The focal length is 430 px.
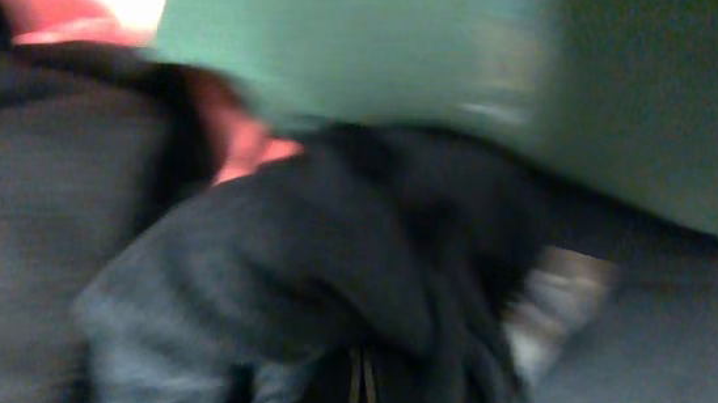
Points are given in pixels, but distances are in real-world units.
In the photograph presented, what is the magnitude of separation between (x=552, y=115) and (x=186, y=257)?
0.089 metres

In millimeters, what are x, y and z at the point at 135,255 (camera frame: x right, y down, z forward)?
(-52, 13, 99)

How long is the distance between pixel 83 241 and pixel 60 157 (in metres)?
0.022

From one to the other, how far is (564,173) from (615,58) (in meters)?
0.027

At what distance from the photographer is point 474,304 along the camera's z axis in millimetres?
97

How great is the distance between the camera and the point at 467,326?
0.094 meters

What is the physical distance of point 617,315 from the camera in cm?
10.7

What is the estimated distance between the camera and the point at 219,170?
11.3 cm

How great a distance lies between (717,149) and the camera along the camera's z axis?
92 mm

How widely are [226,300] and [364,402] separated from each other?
40 millimetres

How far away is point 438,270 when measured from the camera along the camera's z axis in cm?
9.7

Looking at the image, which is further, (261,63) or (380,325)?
(261,63)

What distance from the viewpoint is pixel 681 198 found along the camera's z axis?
9.8 centimetres

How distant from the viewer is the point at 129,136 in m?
0.109

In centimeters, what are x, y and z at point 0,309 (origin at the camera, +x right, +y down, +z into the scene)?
(-8.8, 2.6, 10.4)

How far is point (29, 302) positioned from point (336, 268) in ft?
0.256

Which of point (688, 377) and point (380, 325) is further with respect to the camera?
point (688, 377)

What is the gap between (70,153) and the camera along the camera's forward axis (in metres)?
0.107

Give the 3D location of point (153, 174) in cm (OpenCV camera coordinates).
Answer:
(-5.3, -0.7, 11.0)

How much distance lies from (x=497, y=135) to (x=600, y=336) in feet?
0.193

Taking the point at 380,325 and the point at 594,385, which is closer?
the point at 380,325
